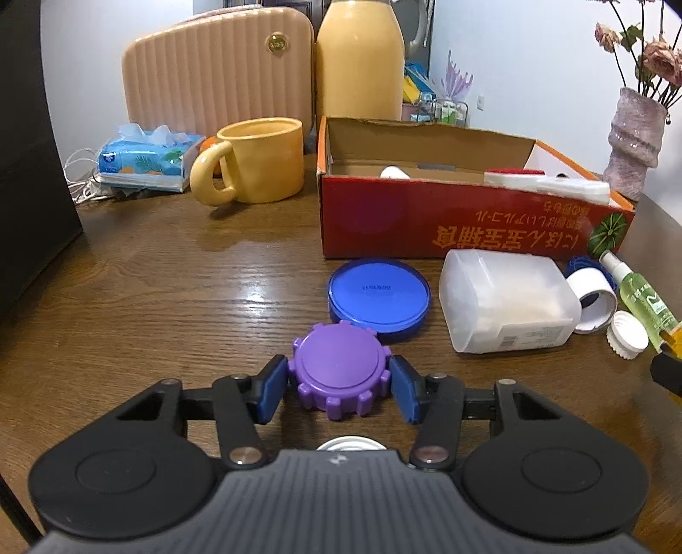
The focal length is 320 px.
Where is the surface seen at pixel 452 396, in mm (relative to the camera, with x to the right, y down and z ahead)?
(35, 35, 92)

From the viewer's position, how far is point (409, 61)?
2.325 metres

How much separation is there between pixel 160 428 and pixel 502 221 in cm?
25.3

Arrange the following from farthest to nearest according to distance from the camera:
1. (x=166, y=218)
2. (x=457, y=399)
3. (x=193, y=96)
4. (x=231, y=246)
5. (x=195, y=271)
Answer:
1. (x=193, y=96)
2. (x=166, y=218)
3. (x=231, y=246)
4. (x=195, y=271)
5. (x=457, y=399)

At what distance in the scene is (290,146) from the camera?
305 mm

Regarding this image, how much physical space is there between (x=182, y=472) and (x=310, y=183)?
14.25 inches

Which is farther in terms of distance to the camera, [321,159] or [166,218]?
[166,218]

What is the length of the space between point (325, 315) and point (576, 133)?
1.206 metres

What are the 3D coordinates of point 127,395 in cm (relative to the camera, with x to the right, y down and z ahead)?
(-12.8, 6.6, 15.1)

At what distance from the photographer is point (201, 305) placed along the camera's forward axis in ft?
0.696

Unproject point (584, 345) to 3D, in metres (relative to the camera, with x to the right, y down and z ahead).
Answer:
(0.180, 0.045, 0.181)

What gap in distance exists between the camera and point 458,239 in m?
0.240

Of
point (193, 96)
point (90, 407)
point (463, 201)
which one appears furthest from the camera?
point (193, 96)

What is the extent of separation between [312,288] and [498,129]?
1.665m

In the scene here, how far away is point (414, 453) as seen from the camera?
0.062 meters

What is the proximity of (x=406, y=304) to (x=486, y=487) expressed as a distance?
15.0 cm

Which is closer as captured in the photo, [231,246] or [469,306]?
[469,306]

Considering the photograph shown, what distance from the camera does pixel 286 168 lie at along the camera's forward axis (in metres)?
0.316

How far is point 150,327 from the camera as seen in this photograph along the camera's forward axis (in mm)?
194

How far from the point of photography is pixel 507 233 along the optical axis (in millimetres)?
235

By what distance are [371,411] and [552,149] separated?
1.421ft

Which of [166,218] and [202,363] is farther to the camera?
[166,218]

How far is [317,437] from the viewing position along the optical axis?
143 millimetres
